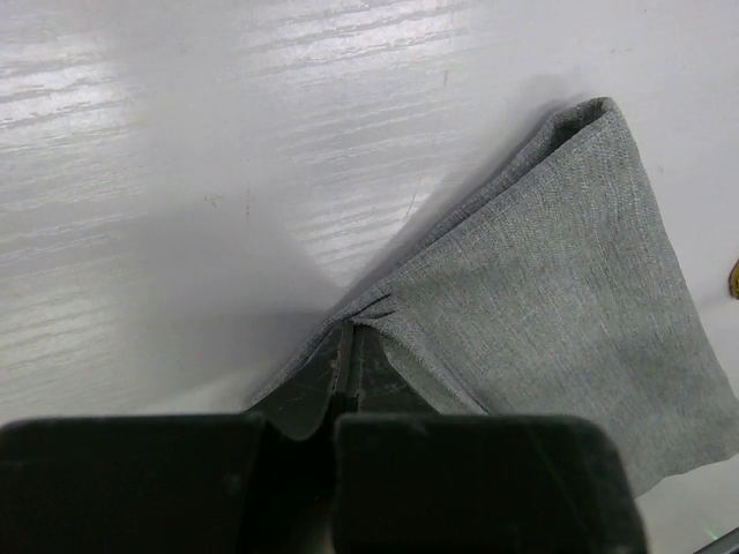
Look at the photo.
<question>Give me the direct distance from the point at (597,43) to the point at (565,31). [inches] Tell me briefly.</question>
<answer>Approximately 0.6 inches.</answer>
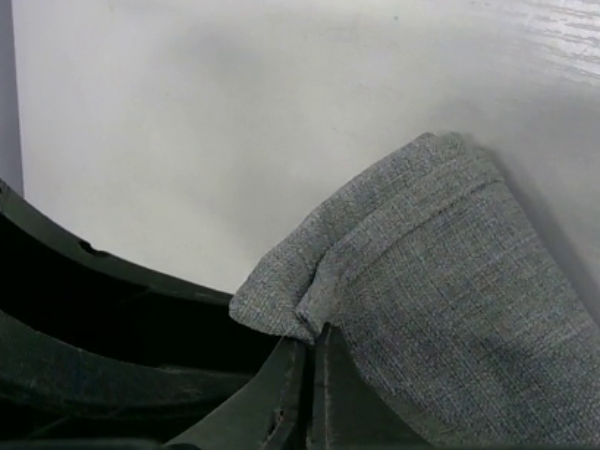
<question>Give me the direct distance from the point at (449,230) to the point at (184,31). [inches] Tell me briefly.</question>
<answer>Approximately 8.0 inches.</answer>
